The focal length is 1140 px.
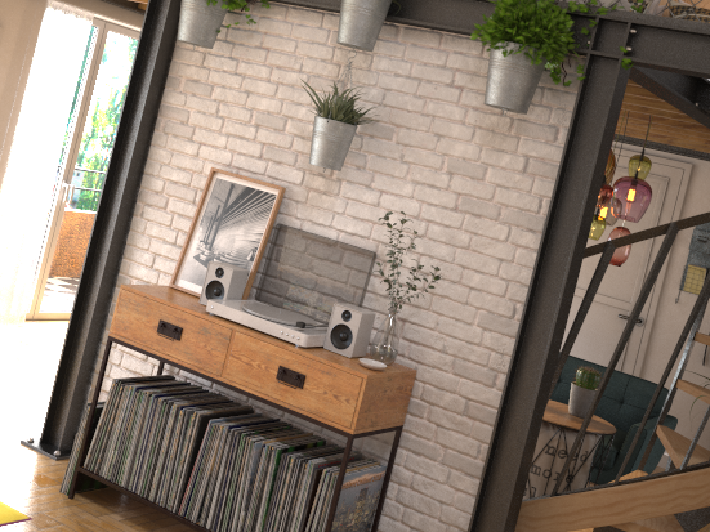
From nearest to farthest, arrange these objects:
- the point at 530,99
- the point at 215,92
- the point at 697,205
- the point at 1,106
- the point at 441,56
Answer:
the point at 530,99
the point at 441,56
the point at 215,92
the point at 1,106
the point at 697,205

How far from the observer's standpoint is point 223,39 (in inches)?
209

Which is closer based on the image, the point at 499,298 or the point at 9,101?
the point at 499,298

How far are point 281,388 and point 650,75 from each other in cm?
195

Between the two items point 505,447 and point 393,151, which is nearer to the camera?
point 505,447

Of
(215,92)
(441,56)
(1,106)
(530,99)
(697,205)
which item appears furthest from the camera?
(697,205)

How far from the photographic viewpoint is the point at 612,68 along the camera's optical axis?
4.37 metres

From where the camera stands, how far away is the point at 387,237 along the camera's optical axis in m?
4.86

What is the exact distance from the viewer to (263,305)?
491 centimetres

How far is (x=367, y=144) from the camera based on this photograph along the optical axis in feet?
16.1

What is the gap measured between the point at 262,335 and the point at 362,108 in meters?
1.09

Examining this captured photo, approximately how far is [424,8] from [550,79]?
0.68 m

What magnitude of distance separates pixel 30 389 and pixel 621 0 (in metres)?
3.99

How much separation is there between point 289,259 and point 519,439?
128 cm

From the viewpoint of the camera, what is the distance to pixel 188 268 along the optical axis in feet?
17.1

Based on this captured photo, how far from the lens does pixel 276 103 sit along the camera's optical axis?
515cm

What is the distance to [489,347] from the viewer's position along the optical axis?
15.2 feet

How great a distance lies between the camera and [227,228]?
516 cm

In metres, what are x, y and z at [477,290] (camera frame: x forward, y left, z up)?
(4.65, -0.49, -0.09)

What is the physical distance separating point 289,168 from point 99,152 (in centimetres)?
374

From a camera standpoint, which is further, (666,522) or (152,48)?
(152,48)

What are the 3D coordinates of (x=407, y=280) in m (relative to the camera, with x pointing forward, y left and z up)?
(4.80, -0.22, -0.06)

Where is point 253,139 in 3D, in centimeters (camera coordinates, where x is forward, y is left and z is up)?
(521, 47, 58)
